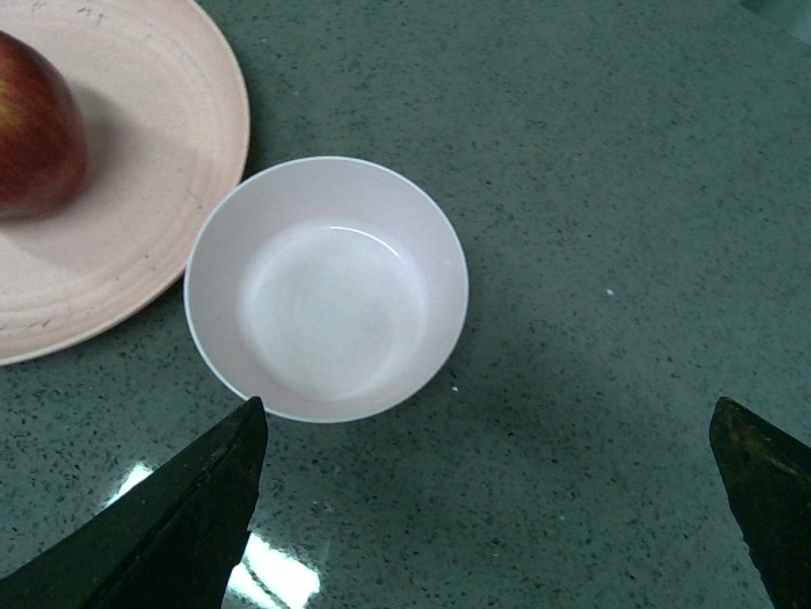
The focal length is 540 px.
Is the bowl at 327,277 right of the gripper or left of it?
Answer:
Left
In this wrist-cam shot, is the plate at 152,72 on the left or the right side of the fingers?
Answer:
Left
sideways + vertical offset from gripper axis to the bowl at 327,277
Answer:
6.1 centimeters to the left and 5.9 centimeters down
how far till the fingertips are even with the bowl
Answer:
Approx. 15.9 centimeters
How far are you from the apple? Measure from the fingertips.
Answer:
Approx. 22.3 centimeters
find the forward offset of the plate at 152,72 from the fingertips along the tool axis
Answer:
Approx. 22.9 centimeters
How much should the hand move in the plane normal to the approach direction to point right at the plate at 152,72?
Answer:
15.9 centimeters to the left and 2.7 centimeters up
